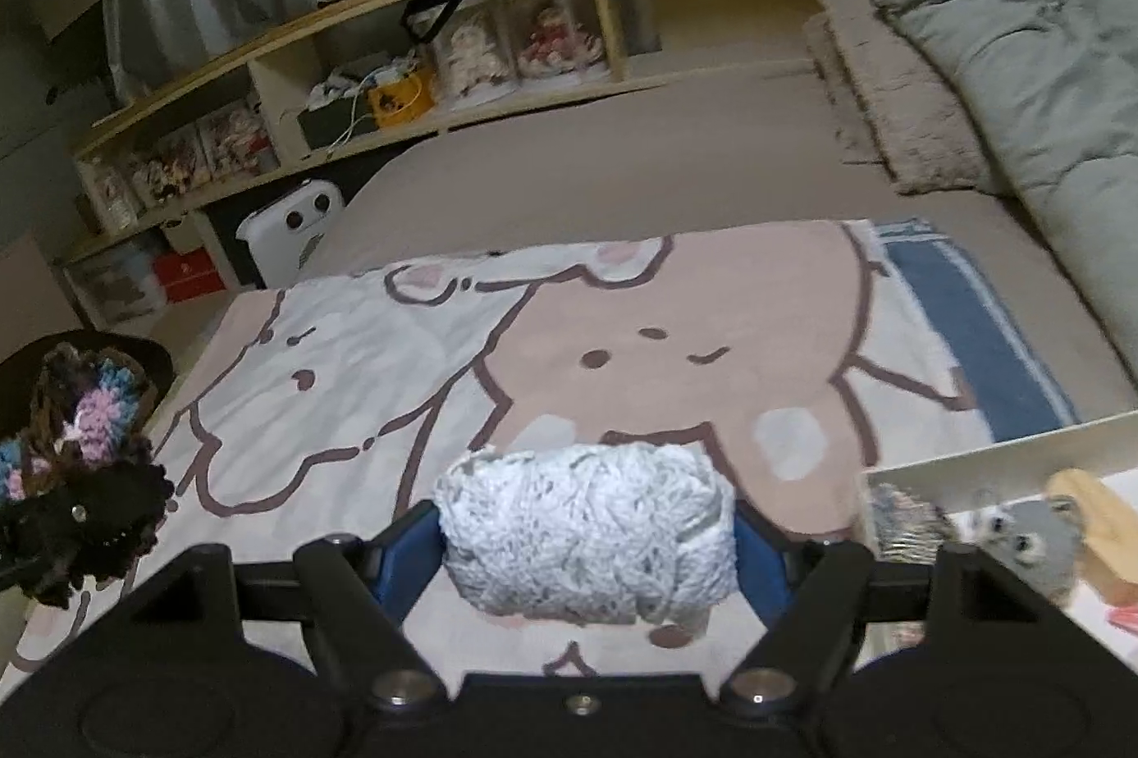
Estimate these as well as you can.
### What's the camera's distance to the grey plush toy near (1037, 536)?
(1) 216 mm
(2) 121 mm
(1)

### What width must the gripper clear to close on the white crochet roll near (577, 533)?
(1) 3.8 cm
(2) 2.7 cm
(1)

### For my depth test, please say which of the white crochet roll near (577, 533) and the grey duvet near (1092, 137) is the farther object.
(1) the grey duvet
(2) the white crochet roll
(1)

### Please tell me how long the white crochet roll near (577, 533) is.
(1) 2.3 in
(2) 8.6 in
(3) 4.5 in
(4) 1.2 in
(1)

